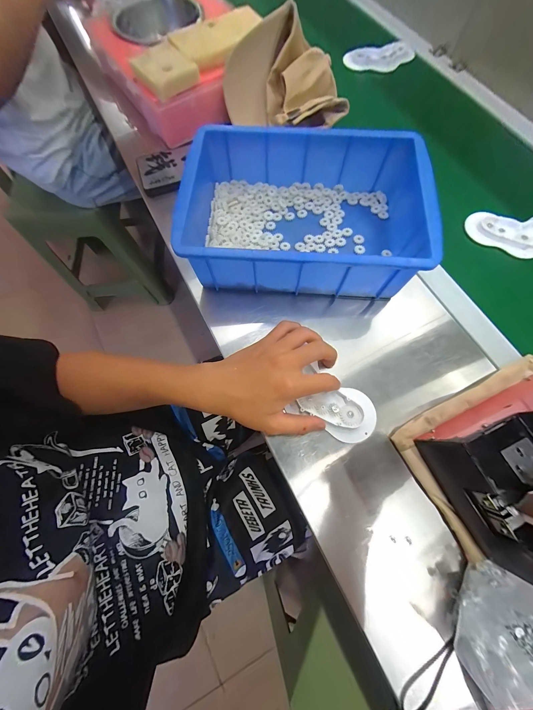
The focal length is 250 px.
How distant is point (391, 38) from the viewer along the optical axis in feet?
1.693

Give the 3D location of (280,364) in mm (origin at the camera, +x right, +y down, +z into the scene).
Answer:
(14, 10, 261)

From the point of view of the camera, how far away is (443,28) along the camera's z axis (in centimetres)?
50.3

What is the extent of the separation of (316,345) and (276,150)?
0.288 m

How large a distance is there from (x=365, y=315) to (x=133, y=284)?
41.06 inches

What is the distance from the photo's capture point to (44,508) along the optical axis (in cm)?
22.8

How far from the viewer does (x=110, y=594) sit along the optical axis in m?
0.288

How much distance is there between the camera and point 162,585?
29.9 cm

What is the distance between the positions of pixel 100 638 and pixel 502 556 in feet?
1.359

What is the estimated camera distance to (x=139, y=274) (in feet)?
3.530

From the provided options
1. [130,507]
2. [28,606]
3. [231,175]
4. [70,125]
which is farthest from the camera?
[70,125]

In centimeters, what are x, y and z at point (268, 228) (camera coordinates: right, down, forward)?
(0.2, -19.3, 38.0)

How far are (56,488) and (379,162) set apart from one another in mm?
553

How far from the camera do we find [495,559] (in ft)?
0.788

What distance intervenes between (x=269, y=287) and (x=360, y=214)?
0.629 feet

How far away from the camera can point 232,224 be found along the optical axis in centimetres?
36.7

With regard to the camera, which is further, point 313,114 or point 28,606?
point 313,114

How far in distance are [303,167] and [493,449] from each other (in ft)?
1.348

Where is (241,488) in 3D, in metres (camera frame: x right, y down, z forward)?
(-0.037, 0.203, 0.381)

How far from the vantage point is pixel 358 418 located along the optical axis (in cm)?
29.3

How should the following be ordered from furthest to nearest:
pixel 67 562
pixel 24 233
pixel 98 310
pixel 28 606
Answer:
pixel 98 310
pixel 24 233
pixel 67 562
pixel 28 606

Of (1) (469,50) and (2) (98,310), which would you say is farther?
(2) (98,310)

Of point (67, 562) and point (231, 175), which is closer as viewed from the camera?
point (67, 562)
